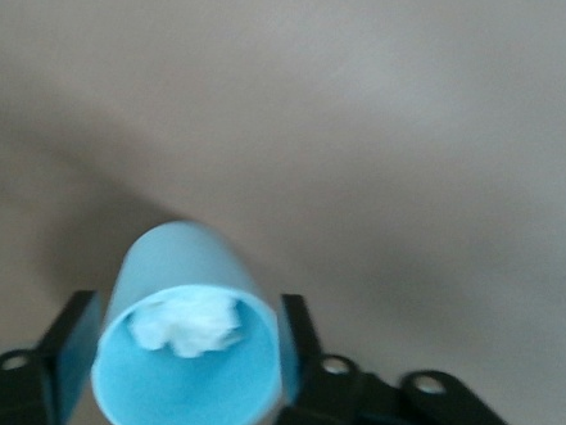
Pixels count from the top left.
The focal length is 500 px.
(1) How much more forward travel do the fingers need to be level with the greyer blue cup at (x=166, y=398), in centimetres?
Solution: I'd say 2.7cm.
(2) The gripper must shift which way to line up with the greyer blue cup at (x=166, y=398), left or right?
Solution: My answer: left.
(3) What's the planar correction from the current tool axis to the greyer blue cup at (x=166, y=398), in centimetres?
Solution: Shift 1.1cm to the left and 3.9cm down.
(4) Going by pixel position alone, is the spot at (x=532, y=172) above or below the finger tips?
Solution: In the photo, the spot at (x=532, y=172) is above the finger tips.
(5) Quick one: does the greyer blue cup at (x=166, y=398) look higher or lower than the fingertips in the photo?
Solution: In the photo, the greyer blue cup at (x=166, y=398) appears lower than the fingertips.
